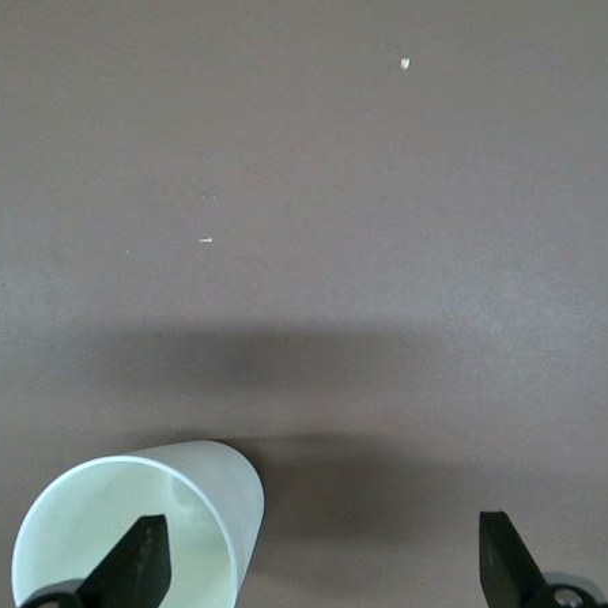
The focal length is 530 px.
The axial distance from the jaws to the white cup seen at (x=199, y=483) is 10 mm.
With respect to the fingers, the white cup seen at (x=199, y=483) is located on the left.
